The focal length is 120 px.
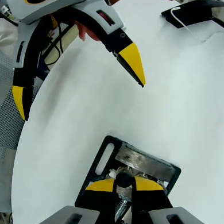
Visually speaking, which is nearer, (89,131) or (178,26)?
(89,131)

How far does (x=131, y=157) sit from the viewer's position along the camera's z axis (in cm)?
13.9

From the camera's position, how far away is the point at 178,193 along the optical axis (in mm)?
151

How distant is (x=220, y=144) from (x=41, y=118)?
35.9 centimetres

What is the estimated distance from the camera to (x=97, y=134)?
195 mm

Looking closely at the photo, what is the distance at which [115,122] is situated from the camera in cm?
19.5

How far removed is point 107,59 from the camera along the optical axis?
0.23 m

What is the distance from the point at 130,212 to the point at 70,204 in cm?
11.5

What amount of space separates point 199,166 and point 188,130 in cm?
7.0

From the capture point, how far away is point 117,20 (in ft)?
0.34

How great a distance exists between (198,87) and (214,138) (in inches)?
4.06

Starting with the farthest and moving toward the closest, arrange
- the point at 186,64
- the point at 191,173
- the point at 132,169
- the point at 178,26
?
the point at 178,26 > the point at 186,64 > the point at 191,173 > the point at 132,169

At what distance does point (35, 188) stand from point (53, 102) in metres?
0.19

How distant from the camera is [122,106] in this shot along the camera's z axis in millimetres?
199

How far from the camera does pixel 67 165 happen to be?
7.47 inches

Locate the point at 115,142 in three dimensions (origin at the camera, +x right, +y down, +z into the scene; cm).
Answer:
(0.5, 4.6, 18.2)

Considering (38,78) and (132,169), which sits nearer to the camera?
(132,169)

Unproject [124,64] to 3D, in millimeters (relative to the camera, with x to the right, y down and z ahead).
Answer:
(13, -52, 125)

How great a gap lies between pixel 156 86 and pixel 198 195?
222mm

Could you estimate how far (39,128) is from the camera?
0.21 meters

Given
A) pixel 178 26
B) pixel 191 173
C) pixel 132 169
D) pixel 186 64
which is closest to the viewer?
pixel 132 169

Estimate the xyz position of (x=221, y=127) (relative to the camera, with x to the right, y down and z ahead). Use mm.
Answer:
(213, 26, 163)

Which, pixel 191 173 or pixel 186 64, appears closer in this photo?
pixel 191 173
